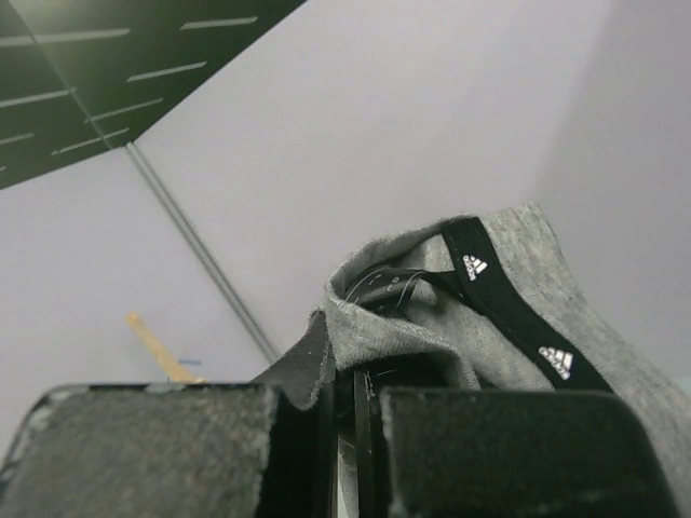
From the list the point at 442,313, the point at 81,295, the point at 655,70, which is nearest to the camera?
the point at 442,313

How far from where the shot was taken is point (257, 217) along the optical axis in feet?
3.302

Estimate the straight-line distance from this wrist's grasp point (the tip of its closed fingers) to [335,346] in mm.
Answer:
48

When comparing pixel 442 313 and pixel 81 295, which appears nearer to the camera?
pixel 442 313

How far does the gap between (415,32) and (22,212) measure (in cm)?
83.4

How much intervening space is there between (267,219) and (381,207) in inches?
11.48

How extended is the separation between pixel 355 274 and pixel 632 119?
69.0 cm

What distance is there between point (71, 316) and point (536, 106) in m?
0.961

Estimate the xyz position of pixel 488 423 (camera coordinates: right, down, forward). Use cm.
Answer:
(1.1, 1.2, 3.2)

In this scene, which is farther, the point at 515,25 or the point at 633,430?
the point at 515,25

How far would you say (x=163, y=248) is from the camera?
1.062 metres

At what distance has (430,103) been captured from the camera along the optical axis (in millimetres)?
728

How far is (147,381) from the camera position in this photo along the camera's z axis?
0.943m

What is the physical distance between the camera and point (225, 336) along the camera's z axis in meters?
1.144

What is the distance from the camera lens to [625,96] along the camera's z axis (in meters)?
0.620

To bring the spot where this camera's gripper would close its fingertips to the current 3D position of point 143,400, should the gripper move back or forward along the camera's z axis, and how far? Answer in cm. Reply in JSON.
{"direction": "back", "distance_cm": 11.6}

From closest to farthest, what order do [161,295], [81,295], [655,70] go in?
[655,70], [81,295], [161,295]

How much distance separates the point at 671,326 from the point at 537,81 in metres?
0.517

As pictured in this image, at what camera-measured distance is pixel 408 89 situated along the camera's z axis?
72.9 centimetres

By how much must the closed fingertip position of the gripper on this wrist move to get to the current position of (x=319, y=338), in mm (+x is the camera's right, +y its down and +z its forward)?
(-7, 3, -41)

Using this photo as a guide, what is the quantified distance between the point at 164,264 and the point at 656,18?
1.060 metres

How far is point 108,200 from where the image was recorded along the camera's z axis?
3.224 ft

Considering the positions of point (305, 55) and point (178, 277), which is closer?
point (305, 55)

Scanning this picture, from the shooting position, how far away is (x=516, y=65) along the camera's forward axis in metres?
0.652

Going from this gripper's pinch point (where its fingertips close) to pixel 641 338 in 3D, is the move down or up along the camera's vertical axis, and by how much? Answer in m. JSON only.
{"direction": "down", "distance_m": 0.130}

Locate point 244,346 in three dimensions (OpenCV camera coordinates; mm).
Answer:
(-298, 238, 1188)

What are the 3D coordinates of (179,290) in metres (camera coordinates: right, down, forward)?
(-0.434, 0.072, 1.070)
